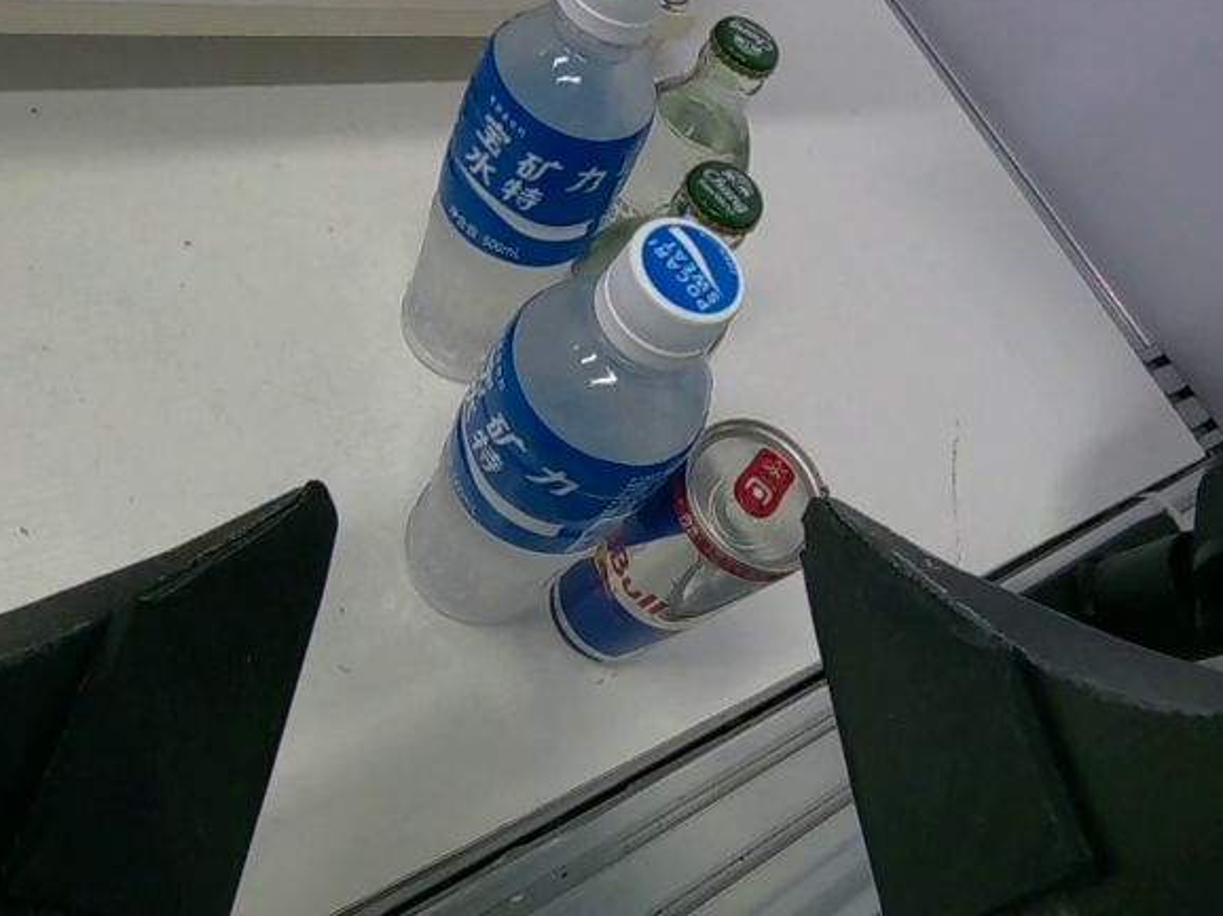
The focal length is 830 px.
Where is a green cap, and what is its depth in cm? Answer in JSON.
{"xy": [739, 39], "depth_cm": 30.5}
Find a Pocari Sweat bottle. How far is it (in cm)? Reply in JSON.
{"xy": [561, 100], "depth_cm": 25.8}
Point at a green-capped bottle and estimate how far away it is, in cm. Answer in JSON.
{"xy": [720, 197], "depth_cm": 26.2}
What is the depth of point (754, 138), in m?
0.555
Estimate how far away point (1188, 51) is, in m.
0.607
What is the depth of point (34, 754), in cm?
7.3
